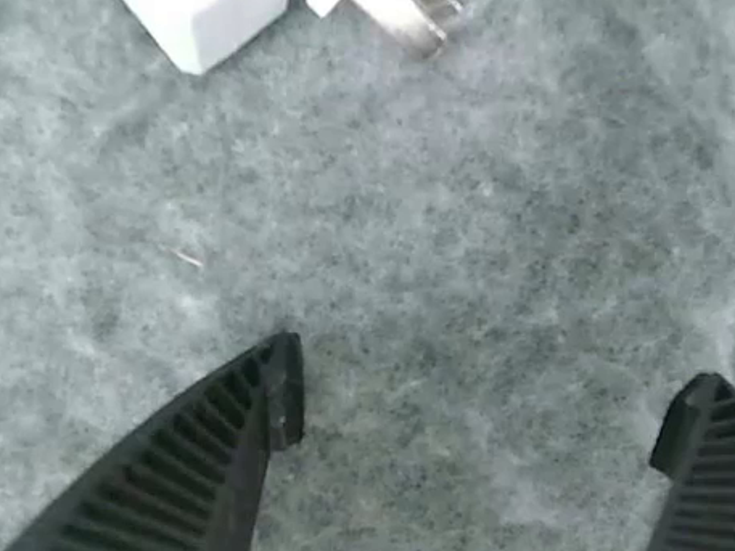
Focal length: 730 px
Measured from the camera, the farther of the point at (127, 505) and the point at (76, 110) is the point at (76, 110).
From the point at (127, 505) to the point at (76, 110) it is 2.4 inches.
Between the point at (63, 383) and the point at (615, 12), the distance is 4.4 inches.
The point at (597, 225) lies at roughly 5.2 inches from the camera.
